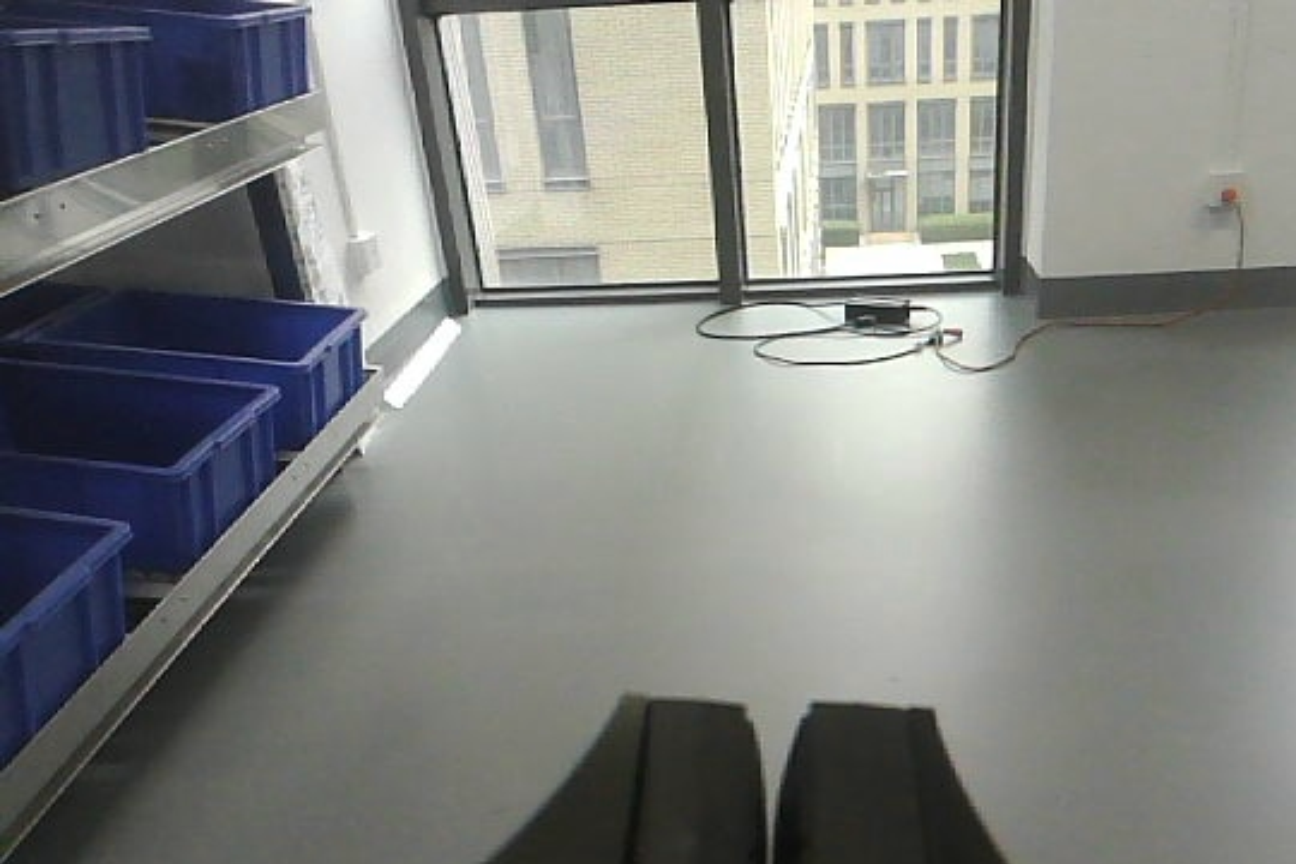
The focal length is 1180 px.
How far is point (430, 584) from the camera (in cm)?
197.9
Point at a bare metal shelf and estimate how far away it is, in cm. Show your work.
Location: (145, 202)
Edge pixels: (144, 150), (172, 219)
Apparent size = √((172 − 144)² + (219 − 150)²) = 74 px
Real size ≈ 10.2 cm
Depth = focal length × real size / apparent size = 1180 × 10.2 / 74 = 162.6 cm
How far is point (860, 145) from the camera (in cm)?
318.2
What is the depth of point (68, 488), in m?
1.550
